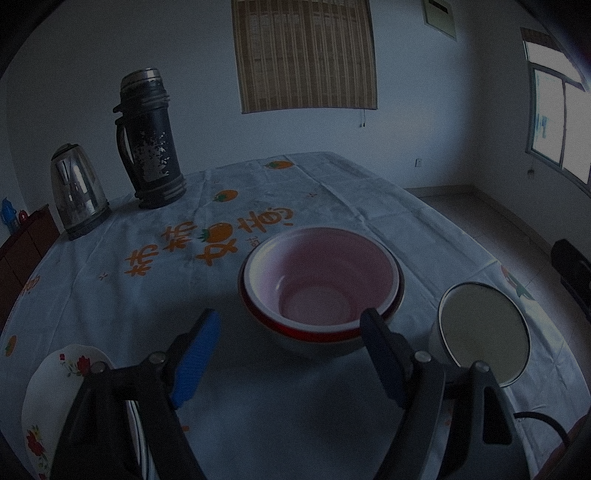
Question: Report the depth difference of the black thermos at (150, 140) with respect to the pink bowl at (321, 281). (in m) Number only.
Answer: 0.160

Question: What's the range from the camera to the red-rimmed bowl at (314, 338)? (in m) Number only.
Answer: 0.124

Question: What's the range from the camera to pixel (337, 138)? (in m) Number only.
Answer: 1.745

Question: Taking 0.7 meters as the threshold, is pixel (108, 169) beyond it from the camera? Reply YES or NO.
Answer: YES.

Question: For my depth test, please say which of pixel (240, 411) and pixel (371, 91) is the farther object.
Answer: pixel (371, 91)

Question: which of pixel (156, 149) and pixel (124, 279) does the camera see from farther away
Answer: pixel (156, 149)

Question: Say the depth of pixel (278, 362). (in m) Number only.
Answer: 0.172

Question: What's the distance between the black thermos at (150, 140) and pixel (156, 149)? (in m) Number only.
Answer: 0.026

